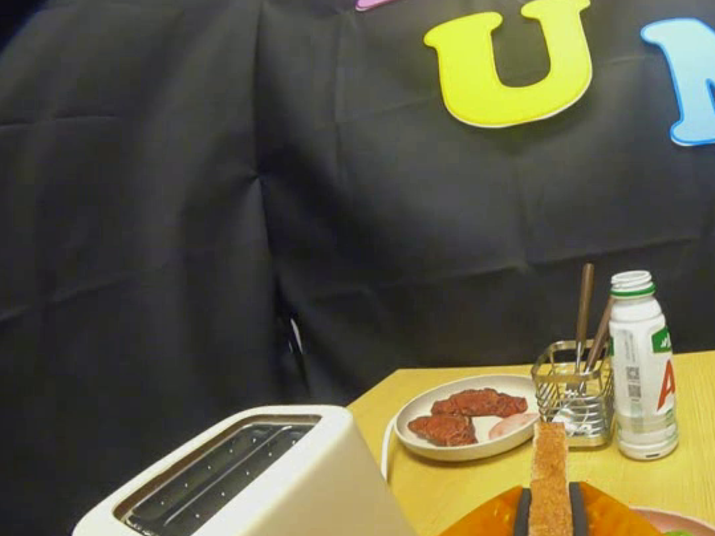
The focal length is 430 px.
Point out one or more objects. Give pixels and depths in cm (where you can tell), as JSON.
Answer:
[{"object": "white bottle", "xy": [642, 368], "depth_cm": 31.2}, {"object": "white toaster", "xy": [252, 520], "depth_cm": 17.2}, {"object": "wire holder", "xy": [573, 392]}]

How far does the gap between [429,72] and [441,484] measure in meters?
0.83

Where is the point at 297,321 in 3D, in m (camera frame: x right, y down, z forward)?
(-0.152, 0.142, 1.066)

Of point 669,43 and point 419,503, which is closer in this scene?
point 419,503

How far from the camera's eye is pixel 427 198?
2.702ft

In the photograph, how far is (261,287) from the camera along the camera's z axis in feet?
3.43

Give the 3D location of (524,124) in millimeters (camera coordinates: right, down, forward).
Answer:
(274, -306, 709)

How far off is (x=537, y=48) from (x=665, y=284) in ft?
1.87

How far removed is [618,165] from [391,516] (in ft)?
2.25

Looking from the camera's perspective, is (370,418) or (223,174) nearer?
(370,418)

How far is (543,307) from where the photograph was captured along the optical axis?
2.351ft

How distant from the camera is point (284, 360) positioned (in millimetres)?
1053

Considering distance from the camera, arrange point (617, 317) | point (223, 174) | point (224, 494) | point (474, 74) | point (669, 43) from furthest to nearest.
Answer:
1. point (223, 174)
2. point (474, 74)
3. point (669, 43)
4. point (617, 317)
5. point (224, 494)

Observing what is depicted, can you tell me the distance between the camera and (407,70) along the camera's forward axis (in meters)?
0.84

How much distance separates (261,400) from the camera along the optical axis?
97.1 cm

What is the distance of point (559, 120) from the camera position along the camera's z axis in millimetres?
674

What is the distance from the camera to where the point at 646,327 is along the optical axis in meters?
0.31

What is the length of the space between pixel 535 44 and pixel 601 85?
0.554 feet
